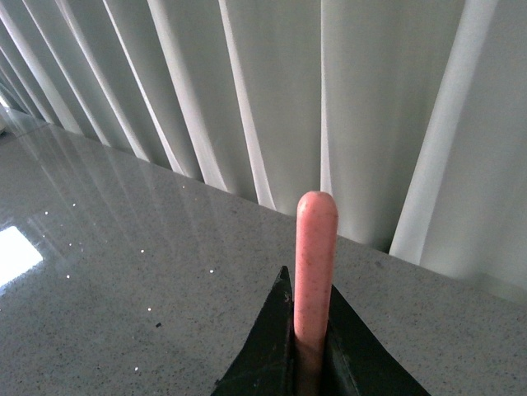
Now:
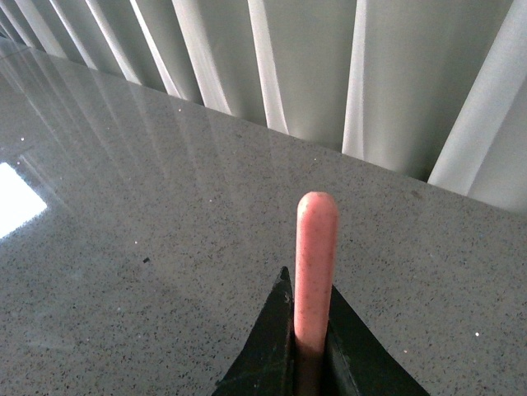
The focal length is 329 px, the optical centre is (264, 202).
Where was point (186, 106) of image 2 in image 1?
[189, 183]
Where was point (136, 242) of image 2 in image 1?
[149, 309]
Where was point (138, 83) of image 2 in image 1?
[147, 160]
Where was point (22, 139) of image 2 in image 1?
[46, 212]
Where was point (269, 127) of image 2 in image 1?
[260, 204]
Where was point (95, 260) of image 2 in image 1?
[115, 325]
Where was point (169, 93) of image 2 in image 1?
[174, 170]
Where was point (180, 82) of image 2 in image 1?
[184, 160]
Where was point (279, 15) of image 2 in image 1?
[265, 127]
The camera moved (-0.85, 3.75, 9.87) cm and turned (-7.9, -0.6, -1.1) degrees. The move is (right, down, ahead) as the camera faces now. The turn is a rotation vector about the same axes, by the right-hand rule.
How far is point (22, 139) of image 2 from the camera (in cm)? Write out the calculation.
Same point in image 1: (46, 212)
Lens distortion: small
Without the rotation = (46, 212) rotated by (7.9, 0.6, 1.1) degrees = (50, 162)
Shift in x = 50 − 22 = 28 px
Pixels from centre = 50 − 264 = -214 px
Depth = (focal length × move right − pixels from centre × move ahead) ÷ shift = (329 × (-0.85) − (-214) × 9.87) ÷ 28 = (-279.65 − (-2112.18)) ÷ 28 = 1832.53 ÷ 28 = 65.4 cm
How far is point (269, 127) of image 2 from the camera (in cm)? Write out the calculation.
Same point in image 1: (260, 204)
Lens distortion: small
Without the rotation = (260, 204) rotated by (7.9, 0.6, 1.1) degrees = (264, 158)
Shift in y = 158 − 127 = 31 px
Pixels from centre = 158 − 202 = -44 px
Depth = (focal length × move down − pixels from centre × move ahead) ÷ shift = (329 × 3.75 − (-44) × 9.87) ÷ 31 = (1233.75 − (-434.28)) ÷ 31 = 1668.03 ÷ 31 = 53.8 cm
